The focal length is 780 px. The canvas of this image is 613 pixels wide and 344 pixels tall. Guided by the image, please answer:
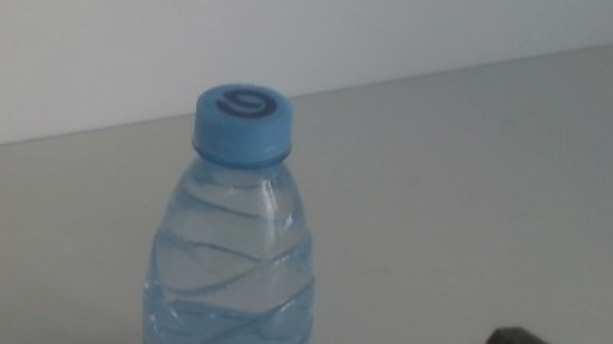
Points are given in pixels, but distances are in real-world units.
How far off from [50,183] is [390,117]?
0.865 feet

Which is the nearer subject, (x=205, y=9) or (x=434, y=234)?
(x=434, y=234)

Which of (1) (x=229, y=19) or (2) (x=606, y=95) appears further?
(2) (x=606, y=95)

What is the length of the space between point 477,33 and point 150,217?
0.337m

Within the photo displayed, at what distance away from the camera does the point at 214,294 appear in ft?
0.851

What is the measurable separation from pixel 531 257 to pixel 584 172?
0.400ft

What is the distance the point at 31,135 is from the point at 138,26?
10.5 cm

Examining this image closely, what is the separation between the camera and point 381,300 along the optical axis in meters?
0.423

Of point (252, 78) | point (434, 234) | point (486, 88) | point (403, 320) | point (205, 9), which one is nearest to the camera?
point (403, 320)

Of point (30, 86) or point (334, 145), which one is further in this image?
point (334, 145)

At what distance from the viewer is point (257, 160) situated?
235mm

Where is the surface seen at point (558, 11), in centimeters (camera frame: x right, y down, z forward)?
(21.2, -13.6, 69.4)

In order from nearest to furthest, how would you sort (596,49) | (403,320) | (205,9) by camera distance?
(403,320) < (205,9) < (596,49)

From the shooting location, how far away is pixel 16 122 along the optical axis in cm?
51.2

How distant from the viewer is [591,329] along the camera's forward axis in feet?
1.381

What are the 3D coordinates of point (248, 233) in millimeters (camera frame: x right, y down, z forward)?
(-18, 20, 248)

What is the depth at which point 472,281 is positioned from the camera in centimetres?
44.6

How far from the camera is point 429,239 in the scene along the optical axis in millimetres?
475

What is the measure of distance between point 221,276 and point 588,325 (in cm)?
24.6

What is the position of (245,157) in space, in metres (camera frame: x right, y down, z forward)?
(-0.018, -0.004, 0.234)

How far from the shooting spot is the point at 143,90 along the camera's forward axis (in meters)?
0.541

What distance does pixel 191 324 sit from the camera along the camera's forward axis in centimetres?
26.9

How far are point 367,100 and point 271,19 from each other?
0.388 feet
